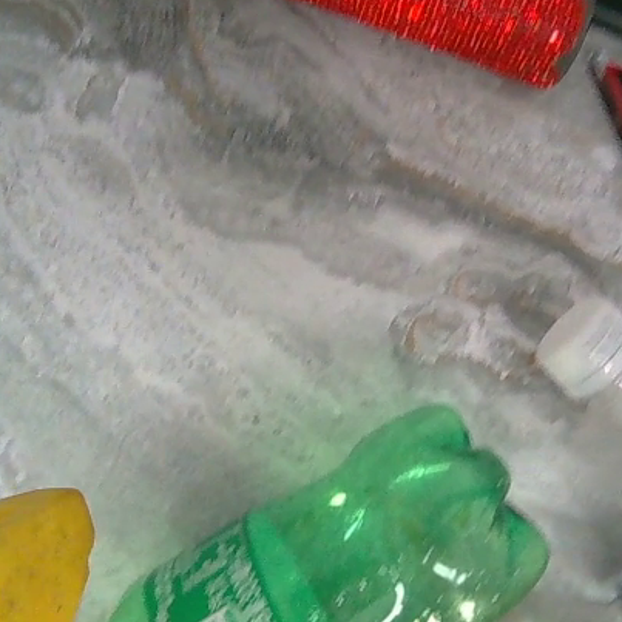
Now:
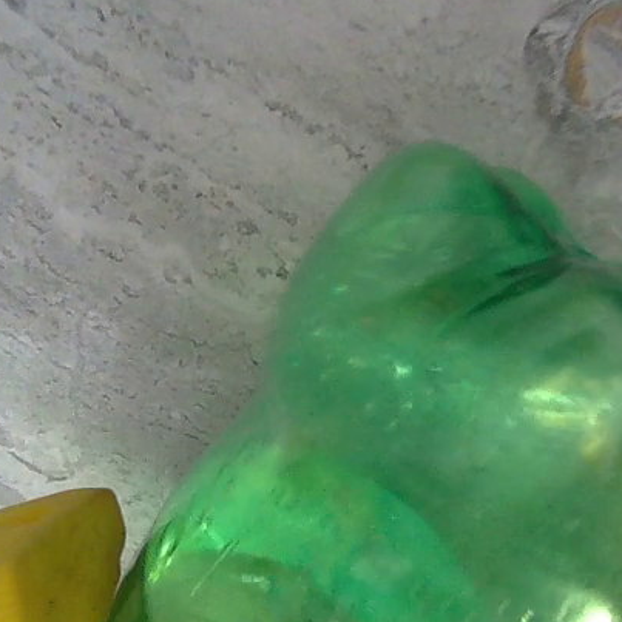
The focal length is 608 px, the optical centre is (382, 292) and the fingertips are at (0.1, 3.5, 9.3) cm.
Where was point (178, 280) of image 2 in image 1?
[195, 417]
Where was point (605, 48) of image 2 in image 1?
[423, 332]
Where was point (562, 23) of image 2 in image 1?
[405, 319]
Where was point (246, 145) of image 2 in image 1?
[252, 350]
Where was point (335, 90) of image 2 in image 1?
[302, 332]
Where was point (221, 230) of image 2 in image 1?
[228, 392]
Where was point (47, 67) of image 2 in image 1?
[159, 298]
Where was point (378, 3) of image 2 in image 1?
[328, 298]
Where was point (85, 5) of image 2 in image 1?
[190, 274]
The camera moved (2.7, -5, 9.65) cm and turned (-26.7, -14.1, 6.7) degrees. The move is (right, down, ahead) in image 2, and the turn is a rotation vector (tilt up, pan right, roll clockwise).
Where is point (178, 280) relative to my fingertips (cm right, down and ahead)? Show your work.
In image 1: (195, 417)
Lens distortion: small
Without the rotation = (195, 417) rotated by (26.7, 14.1, -6.7) degrees = (350, 140)
Shift in x = 350 - 178 = 172 px
Pixels from centre = 350 - 382 = -32 px
Depth = (focal length · move right - pixels from centre · move ahead) / shift = (608 · 2.7 - (-32) · 9.65) / 172 = (1641.6 - (-308.8)) / 172 = 1950.4 / 172 = 11.3 cm
Right of the camera = (x - centre x) · depth / focal length = (178 - 382) · 11.3 / 608 = -3.8 cm
Down from the camera = (y - centre y) · depth / focal length = (280 - 292) · 11.3 / 608 = -0.2 cm
Offset = (right, down, depth) - fingertips = (-3.8, -0.2, 11.3) - (0.1, 3.5, 9.3) = (-3.9, -3.7, 2.0) cm
Between the fingers? no
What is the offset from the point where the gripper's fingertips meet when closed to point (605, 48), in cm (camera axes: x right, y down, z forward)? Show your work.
In image 1: (423, 332)
Lens distortion: small
Without the rotation = (423, 332) rotated by (26.7, 14.1, -6.7) degrees = (579, 12)
Shift in y = 12 - 48 = -36 px
Pixels from centre = 12 - 292 = -280 px
Depth = (focal length · move down - pixels from centre · move ahead) / shift = (608 · (-5) - (-280) · 9.65) / (-36) = (-3040 - (-2702)) / (-36) = -338 / (-36) = 9.4 cm
Right of the camera = (x - centre x) · depth / focal length = (605 - 382) · 9.4 / 608 = 3.4 cm
Down from the camera = (y - centre y) · depth / focal length = (48 - 292) · 9.4 / 608 = -3.8 cm
Offset = (right, down, depth) - fingertips = (3.4, -3.8, 9.4) - (0.1, 3.5, 9.3) = (3.3, -7.3, 0.1) cm
Between the fingers? no
